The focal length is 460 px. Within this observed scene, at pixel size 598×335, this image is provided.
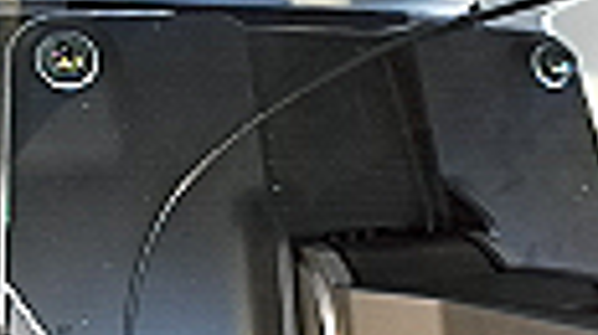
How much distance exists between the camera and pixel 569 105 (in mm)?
612

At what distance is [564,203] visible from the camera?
0.569m

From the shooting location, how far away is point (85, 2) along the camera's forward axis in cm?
67.4

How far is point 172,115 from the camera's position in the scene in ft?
1.403

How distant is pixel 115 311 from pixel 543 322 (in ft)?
0.989

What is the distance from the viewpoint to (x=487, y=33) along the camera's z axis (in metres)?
0.598

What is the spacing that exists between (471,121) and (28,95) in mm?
465

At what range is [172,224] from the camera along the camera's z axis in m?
0.399

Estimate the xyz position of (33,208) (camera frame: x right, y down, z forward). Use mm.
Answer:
(-221, 34, 361)

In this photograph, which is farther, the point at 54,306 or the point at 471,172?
the point at 471,172

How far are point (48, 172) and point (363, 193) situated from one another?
1.028 feet

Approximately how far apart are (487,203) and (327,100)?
0.680 ft

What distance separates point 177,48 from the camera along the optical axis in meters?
0.449

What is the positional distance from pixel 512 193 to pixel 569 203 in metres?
0.078

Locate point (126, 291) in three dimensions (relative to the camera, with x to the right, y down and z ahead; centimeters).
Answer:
(-14.5, 10.4, 37.0)

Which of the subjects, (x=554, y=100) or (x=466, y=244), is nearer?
(x=466, y=244)

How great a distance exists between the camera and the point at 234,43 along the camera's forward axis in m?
0.474

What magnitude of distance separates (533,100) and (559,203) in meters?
0.126

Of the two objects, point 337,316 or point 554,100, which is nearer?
point 337,316

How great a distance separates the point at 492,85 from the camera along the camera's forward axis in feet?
1.906

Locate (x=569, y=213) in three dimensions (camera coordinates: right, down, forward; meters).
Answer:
(0.306, 0.054, 0.568)
